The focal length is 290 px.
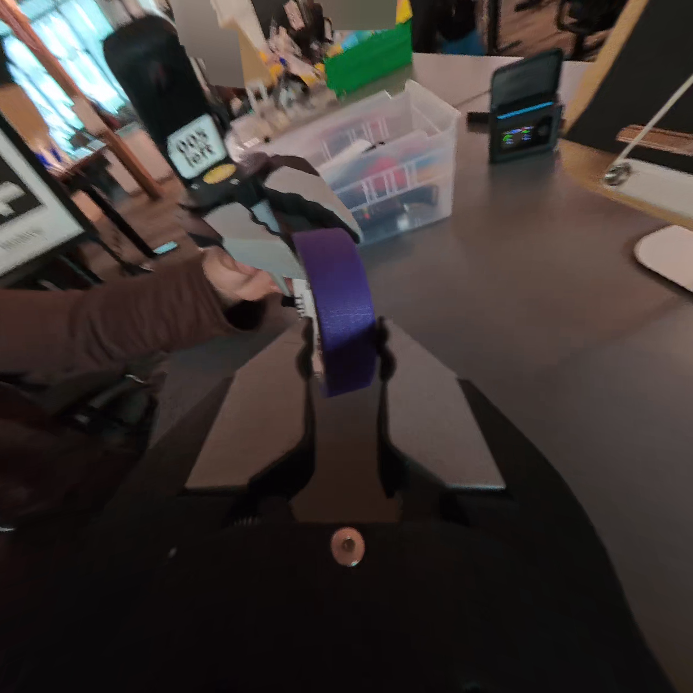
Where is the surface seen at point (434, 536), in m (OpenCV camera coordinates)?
(0.015, 0.033, 0.051)

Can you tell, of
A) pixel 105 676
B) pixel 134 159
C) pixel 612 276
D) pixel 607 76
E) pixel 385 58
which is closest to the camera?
pixel 105 676

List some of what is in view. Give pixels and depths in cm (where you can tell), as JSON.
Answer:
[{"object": "table", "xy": [525, 300], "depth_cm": 24.4}, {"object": "clear plastic box", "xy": [393, 157]}]

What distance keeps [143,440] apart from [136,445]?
0.138ft

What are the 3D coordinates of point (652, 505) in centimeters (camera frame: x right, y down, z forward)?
(15.3, 7.9, 14.5)

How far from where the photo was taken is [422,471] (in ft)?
0.218

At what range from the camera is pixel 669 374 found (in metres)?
0.177

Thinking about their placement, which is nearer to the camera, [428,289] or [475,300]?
[475,300]

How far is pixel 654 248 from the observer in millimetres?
229

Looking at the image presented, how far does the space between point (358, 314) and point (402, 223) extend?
27.1 centimetres

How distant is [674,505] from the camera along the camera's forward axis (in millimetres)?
142

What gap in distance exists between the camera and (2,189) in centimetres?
56.4

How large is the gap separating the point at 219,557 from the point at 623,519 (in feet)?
0.636

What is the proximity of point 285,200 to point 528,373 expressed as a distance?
205 mm

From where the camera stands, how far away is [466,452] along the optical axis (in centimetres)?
7.1

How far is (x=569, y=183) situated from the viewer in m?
0.318

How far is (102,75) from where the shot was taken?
415.5 cm

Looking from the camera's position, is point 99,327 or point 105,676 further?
point 99,327
